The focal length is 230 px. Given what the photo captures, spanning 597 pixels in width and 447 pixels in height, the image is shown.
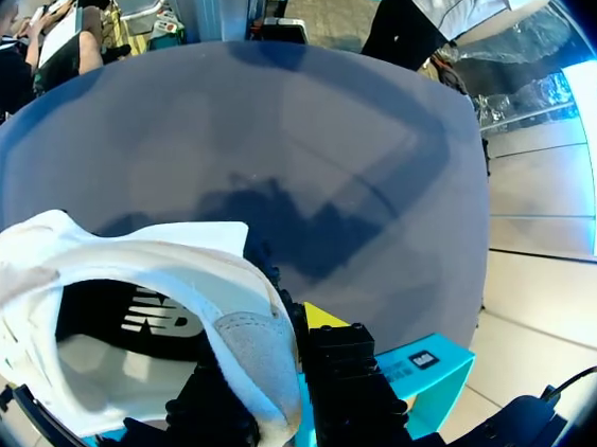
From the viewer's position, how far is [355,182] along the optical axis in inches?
14.59

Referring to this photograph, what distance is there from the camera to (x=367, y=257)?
37.9cm

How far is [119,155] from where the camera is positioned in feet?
0.90

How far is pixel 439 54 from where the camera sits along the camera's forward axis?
1.33m

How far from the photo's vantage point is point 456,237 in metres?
0.44

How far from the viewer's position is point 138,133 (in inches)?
11.12

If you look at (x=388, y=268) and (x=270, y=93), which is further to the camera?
(x=388, y=268)

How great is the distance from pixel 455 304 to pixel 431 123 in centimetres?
45.2

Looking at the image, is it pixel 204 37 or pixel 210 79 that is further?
pixel 204 37

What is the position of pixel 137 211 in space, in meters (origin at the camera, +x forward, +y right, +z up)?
(0.289, -0.254, 0.018)

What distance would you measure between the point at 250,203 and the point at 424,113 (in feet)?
1.42

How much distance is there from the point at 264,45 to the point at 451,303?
71.6 centimetres

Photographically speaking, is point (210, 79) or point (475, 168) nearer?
point (210, 79)

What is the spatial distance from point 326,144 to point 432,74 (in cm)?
192.6

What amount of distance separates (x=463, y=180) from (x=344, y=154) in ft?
1.15

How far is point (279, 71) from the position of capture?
33.5 centimetres

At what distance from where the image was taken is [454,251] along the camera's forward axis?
43.9 cm

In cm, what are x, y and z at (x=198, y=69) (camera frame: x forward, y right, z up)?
(30.0, -17.4, 27.5)

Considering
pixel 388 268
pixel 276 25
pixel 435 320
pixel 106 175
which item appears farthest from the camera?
pixel 276 25

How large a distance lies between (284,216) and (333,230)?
8.3cm

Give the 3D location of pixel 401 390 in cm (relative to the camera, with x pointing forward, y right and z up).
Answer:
(27.4, 17.9, -28.5)

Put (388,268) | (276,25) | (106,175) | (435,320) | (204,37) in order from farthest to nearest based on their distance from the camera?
(276,25)
(204,37)
(435,320)
(388,268)
(106,175)

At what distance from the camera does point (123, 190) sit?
0.922 feet
